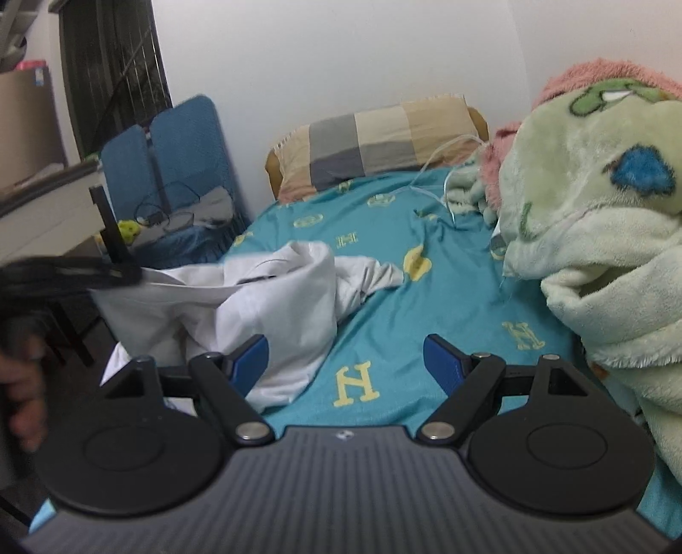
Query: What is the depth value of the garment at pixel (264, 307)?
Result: 283 mm
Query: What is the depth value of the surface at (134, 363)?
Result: 76 mm
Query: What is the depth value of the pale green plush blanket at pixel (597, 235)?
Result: 173 mm
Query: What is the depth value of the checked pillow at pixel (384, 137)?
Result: 1010 mm
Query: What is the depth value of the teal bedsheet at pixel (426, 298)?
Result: 374 mm
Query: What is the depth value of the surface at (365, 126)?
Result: 1038 mm
